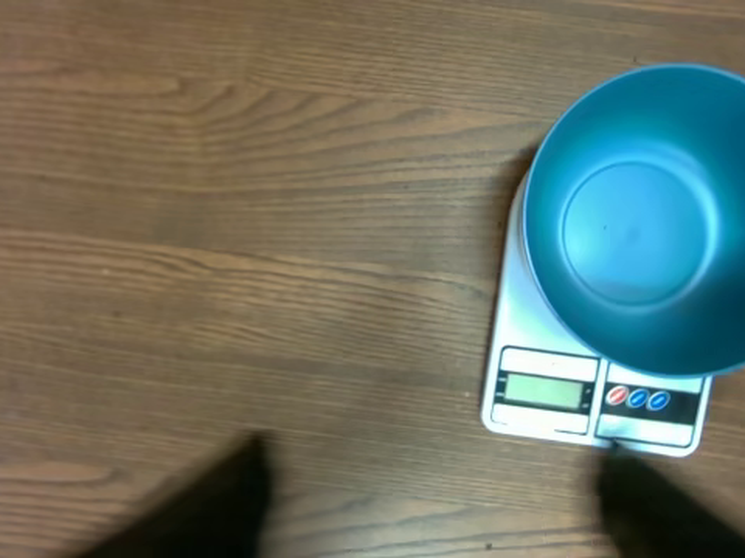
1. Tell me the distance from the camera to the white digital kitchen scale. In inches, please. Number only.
13.6
